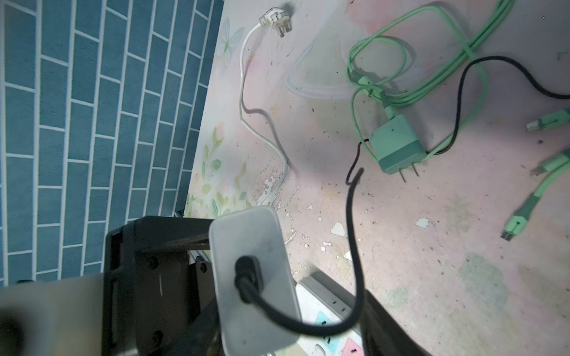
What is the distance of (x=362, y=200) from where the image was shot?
0.256m

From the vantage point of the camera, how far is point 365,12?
0.261 m

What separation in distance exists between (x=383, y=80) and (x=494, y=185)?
0.498 feet

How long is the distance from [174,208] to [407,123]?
69.7 cm

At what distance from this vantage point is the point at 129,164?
53.7 centimetres

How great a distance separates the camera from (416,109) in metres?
0.220

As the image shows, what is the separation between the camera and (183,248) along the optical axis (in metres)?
0.140

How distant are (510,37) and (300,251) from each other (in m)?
0.316

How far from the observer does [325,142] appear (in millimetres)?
295

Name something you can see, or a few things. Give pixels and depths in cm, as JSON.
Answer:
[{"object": "green adapter", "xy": [396, 144], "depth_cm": 20.4}]

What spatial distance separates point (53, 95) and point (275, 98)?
454 mm

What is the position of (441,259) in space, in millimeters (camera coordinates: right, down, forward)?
(153, 69, 202)

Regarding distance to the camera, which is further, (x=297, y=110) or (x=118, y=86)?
(x=118, y=86)

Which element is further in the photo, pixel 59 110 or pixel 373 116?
pixel 59 110

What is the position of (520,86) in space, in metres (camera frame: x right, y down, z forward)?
(0.196, -0.080, 0.170)

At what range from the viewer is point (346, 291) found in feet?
0.875

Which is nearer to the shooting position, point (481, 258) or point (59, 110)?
point (481, 258)

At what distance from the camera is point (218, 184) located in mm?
493
